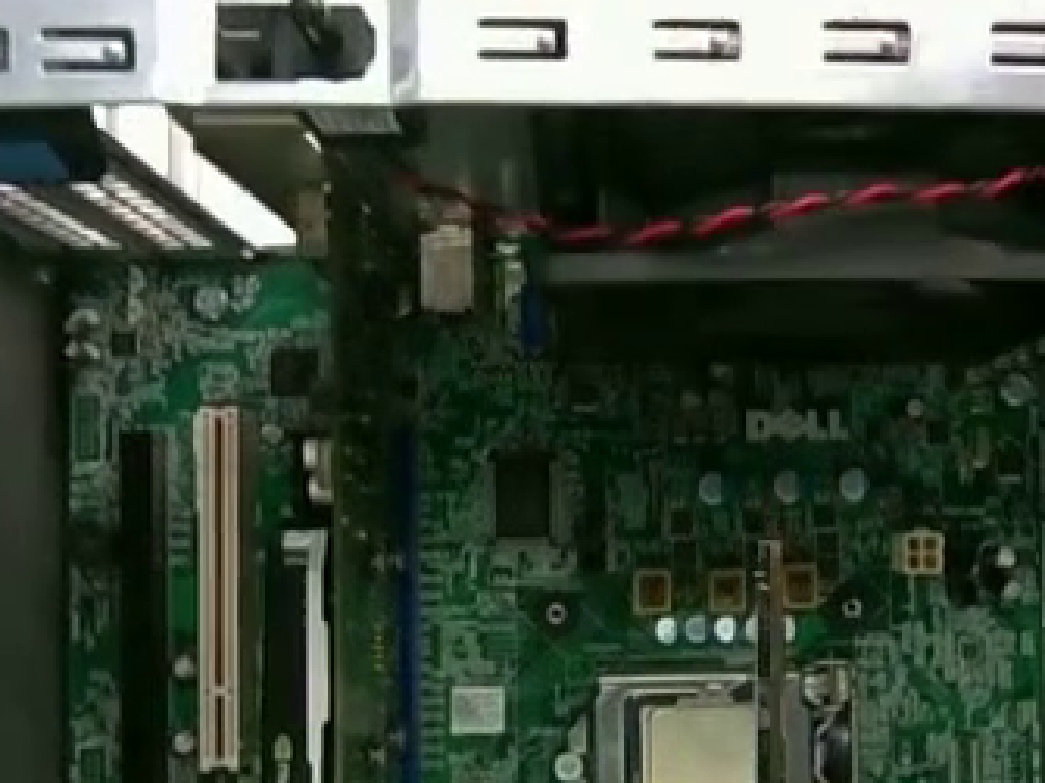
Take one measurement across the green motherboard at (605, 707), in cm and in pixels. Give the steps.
Physical size ≈ 24.2 cm
Edges: (73, 716), (1040, 700)
Size in the image = √((1040 − 73)² + (716 − 700)²) = 967 px
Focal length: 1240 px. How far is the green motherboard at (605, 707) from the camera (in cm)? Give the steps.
Distance = focal length × physical size / size in the image = 1240 × 24.2 / 967 = 31.0 cm
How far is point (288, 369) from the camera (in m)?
0.306
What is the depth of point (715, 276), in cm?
17.1
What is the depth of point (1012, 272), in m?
0.174
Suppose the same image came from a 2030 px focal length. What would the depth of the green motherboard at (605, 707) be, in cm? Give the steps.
Distance = focal length × physical size / size in the image = 2030 × 24.2 / 967 = 50.8 cm
